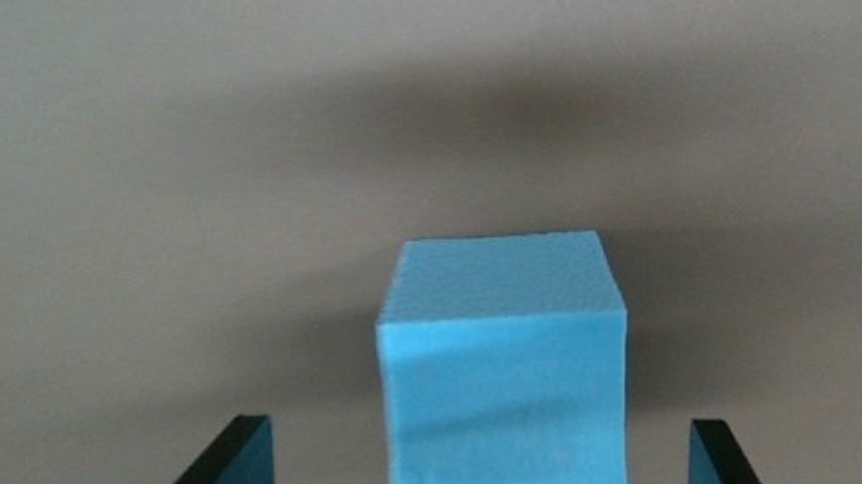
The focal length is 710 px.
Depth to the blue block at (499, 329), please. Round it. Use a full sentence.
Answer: The camera depth at the blue block at (499, 329) is 7 inches.
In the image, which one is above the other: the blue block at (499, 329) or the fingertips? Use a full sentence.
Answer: The blue block at (499, 329) appears above the fingertips in the image.
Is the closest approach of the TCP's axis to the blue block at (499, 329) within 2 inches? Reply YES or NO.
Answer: YES
